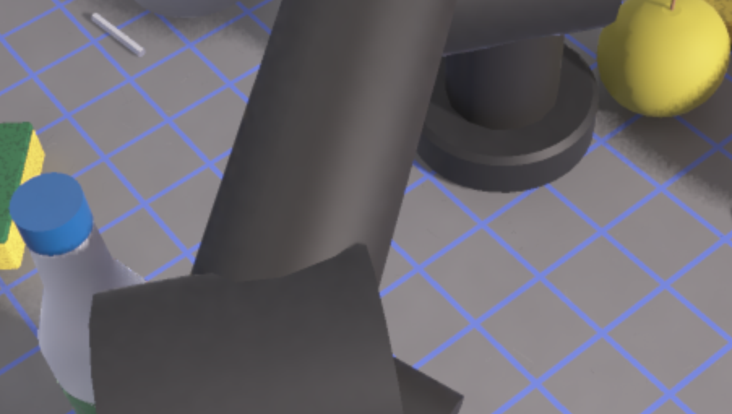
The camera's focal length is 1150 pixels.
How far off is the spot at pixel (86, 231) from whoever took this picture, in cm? 46.2 centimeters
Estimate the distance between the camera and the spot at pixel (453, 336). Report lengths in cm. 67.4 centimeters
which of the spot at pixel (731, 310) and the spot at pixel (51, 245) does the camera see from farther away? The spot at pixel (731, 310)
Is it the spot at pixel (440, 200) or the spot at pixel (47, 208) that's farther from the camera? The spot at pixel (440, 200)
